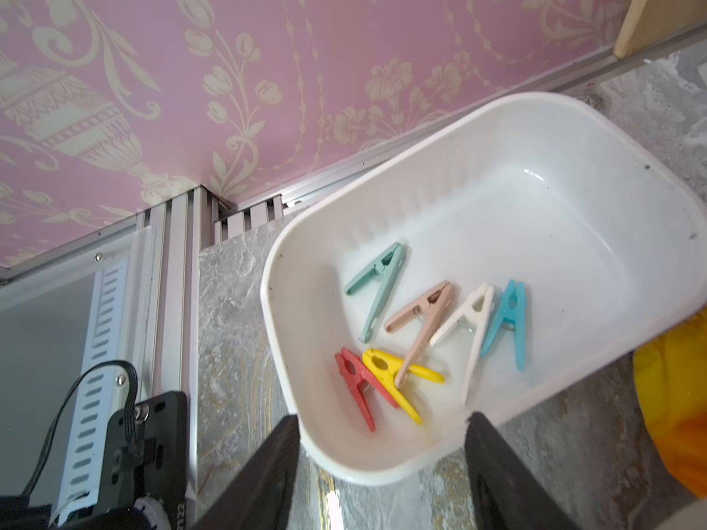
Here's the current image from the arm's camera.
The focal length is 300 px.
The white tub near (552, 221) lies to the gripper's right.
